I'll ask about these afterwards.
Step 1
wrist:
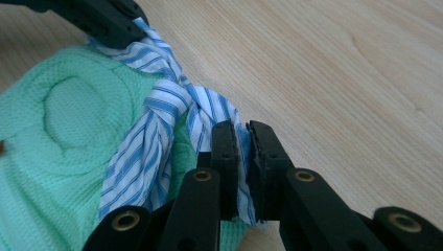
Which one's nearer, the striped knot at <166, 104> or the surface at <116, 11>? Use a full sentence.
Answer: Comparing the striped knot at <166, 104> with the surface at <116, 11>, the nearer to the camera is the striped knot at <166, 104>.
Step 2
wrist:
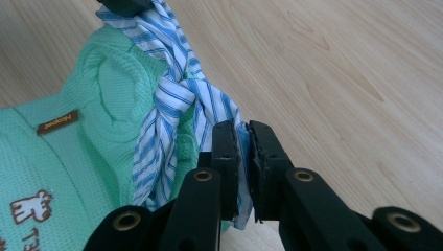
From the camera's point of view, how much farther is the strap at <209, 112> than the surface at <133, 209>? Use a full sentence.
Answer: Depth-wise, the strap at <209, 112> exceeds the surface at <133, 209> by 33 millimeters.
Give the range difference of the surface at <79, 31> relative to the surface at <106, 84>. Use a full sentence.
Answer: The surface at <79, 31> sits deeper in the scene than the surface at <106, 84>, by 66 millimeters.
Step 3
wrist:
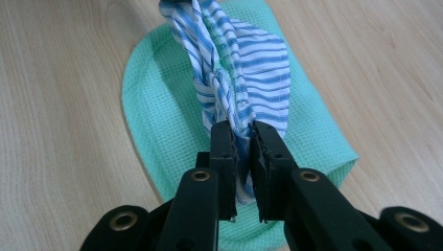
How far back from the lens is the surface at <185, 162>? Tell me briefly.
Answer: The depth of the surface at <185, 162> is 149 millimeters.
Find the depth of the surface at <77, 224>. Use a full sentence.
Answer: In camera coordinates, the surface at <77, 224> has a depth of 120 millimeters.
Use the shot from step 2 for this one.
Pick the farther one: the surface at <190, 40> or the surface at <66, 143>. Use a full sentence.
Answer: From the camera's viewpoint, the farther of the surface at <190, 40> and the surface at <66, 143> is the surface at <190, 40>.
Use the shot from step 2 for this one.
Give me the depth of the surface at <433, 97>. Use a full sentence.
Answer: The surface at <433, 97> has a depth from the camera of 221 millimeters.
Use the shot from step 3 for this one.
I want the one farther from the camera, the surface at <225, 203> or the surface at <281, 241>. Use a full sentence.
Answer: Of the surface at <225, 203> and the surface at <281, 241>, the more distant from the viewpoint is the surface at <281, 241>.
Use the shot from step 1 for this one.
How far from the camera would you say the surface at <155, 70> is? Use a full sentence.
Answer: The estimated depth of the surface at <155, 70> from the camera is 137 millimeters.
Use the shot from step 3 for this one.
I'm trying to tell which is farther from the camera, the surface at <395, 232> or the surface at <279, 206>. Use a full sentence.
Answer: Comparing how far the surface at <395, 232> and the surface at <279, 206> are from the camera, the farther is the surface at <279, 206>.
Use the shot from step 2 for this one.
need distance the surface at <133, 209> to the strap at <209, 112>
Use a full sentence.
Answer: The actual distance between the surface at <133, 209> and the strap at <209, 112> is close to 47 millimeters.
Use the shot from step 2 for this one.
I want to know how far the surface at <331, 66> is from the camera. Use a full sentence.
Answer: From where the picture was taken, the surface at <331, 66> is about 223 millimeters away.
